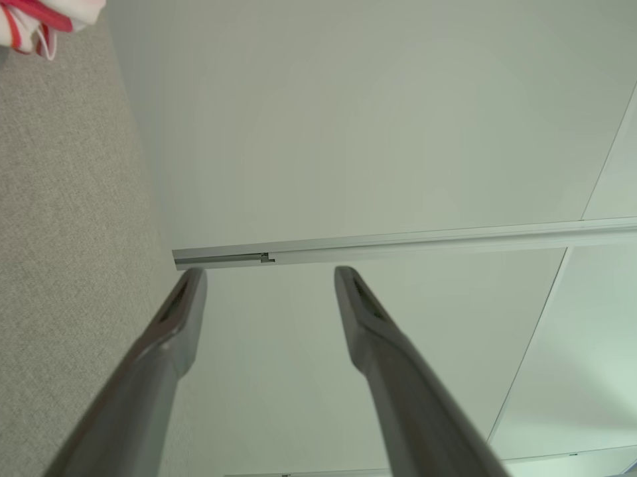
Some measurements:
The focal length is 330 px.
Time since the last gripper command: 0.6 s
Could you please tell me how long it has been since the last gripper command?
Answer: It has been 0.6 s since the last gripper command.
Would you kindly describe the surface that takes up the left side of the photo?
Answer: A plain, greyish, finely textured surface
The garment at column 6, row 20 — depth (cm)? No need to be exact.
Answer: 10
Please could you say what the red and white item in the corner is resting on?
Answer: The grey textured surface
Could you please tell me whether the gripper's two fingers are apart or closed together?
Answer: The gripper's two fingers are apart.
